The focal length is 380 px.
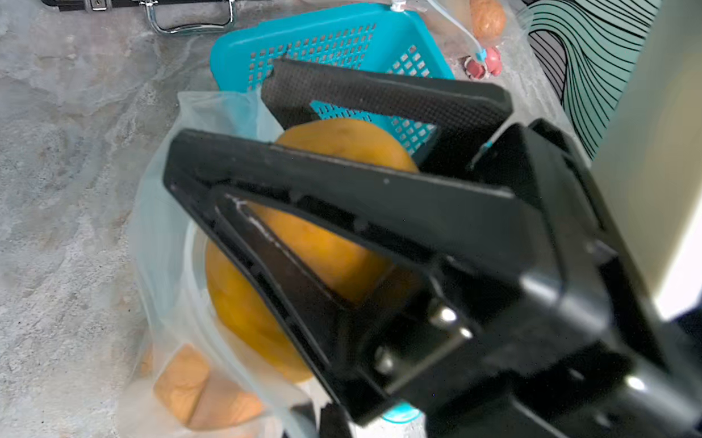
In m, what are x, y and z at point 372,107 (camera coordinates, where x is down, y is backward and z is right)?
(-0.035, -0.127, 0.007)

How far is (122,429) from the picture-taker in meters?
0.315

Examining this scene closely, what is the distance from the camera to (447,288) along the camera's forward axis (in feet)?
0.250

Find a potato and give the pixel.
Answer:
[322, 230]

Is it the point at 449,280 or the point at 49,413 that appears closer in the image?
the point at 449,280

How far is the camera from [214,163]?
86mm

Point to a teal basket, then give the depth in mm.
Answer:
(328, 30), 403 mm

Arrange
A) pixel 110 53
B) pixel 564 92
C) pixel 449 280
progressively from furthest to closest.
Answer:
pixel 564 92
pixel 110 53
pixel 449 280

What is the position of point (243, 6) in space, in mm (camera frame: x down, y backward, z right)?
(-261, -476, -142)

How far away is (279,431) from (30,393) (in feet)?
0.681

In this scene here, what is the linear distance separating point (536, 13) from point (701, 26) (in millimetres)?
787

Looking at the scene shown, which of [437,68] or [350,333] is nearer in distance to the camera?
[350,333]

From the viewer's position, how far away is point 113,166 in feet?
1.183

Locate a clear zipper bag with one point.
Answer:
(162, 277)

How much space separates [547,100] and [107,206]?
709 mm

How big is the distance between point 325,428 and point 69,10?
18.91 inches

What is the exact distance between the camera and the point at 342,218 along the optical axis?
0.084 m

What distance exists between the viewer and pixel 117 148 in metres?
0.366

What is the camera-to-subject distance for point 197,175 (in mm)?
90

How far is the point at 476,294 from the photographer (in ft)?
0.249
